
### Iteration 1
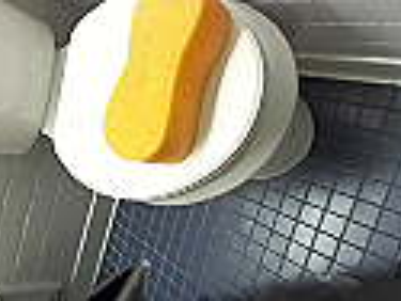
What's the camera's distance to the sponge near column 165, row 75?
Approx. 320 mm
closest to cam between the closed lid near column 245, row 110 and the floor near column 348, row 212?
The closed lid

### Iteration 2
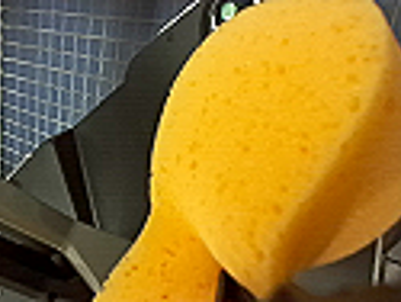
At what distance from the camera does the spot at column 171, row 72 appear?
Approx. 321 mm
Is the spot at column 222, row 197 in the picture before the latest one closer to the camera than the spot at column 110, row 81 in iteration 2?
Nope
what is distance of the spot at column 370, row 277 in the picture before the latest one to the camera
Approx. 598 mm
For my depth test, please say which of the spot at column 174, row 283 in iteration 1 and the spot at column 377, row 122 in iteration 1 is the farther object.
The spot at column 174, row 283 in iteration 1
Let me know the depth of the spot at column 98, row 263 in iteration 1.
Approx. 1194 mm
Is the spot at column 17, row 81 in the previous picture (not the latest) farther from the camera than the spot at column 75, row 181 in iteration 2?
Yep
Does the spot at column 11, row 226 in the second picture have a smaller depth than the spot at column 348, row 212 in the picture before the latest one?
Yep
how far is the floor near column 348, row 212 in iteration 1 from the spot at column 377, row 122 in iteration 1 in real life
Approx. 206 mm
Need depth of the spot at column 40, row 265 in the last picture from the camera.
Approx. 253 mm
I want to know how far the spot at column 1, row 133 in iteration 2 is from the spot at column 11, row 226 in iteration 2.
Approx. 988 mm
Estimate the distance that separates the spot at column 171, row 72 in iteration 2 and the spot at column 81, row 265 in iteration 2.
Approx. 219 mm
